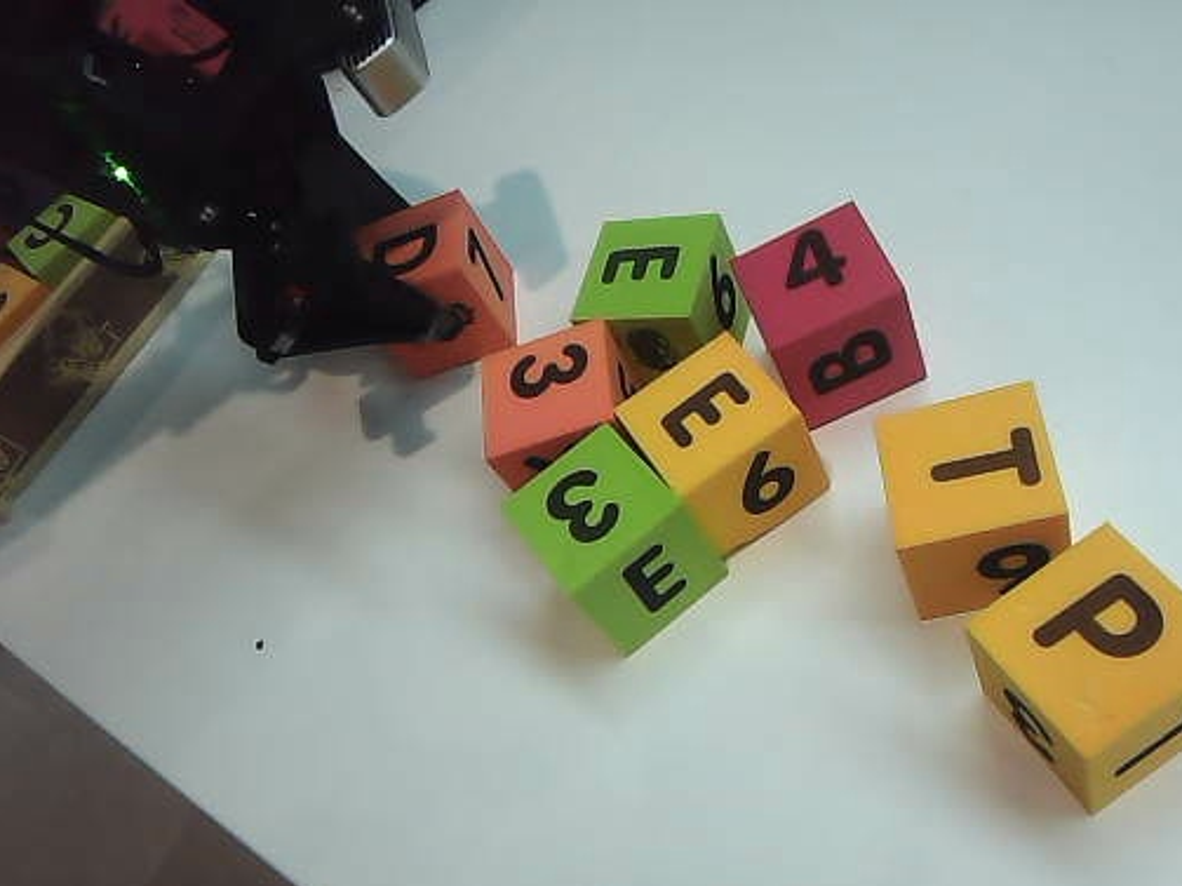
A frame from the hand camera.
[request] If you numbered the red-orange block at 433,245 and the green block at 621,541 from left to right, which would get number 1: the red-orange block at 433,245 or the green block at 621,541?
[reply] The red-orange block.
[request] Panning a tight window horizontally from the red-orange block at 433,245 toward the green block at 621,541: is that a pan to the left or right?
[reply] Right.
